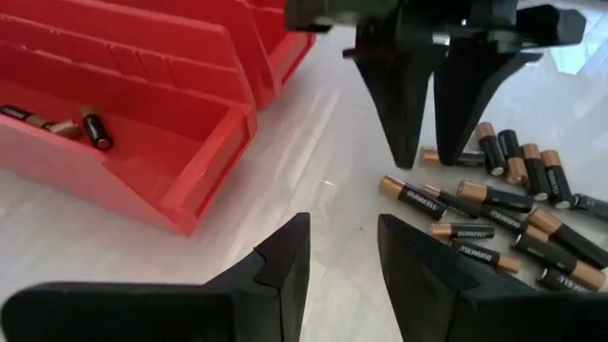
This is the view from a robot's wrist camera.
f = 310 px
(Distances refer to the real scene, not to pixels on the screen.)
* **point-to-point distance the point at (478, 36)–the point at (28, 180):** 33.2 cm
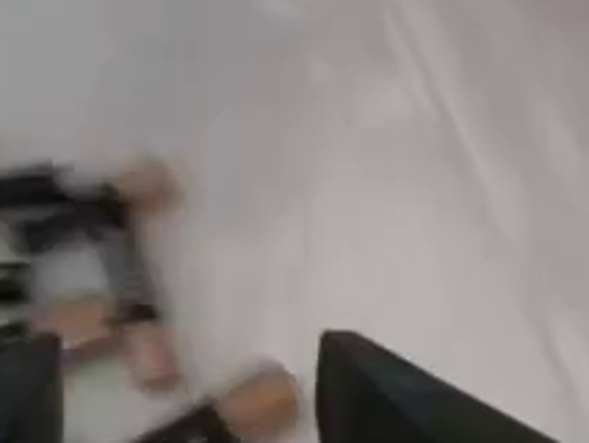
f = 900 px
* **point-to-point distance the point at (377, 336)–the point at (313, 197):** 3.5 cm
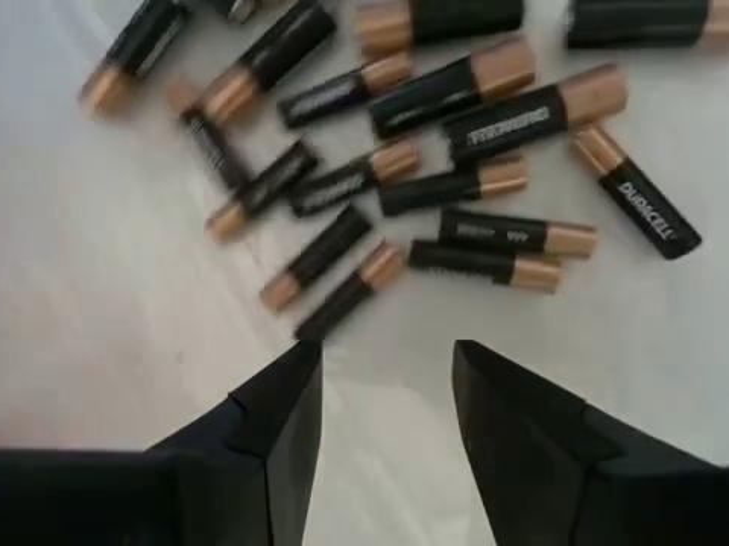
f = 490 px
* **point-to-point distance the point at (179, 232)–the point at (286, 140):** 4.9 cm
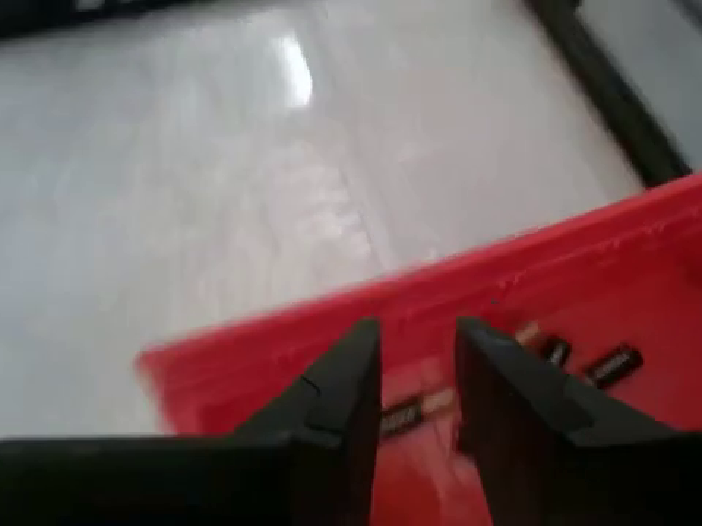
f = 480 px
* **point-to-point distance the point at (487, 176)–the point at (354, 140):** 9.1 cm
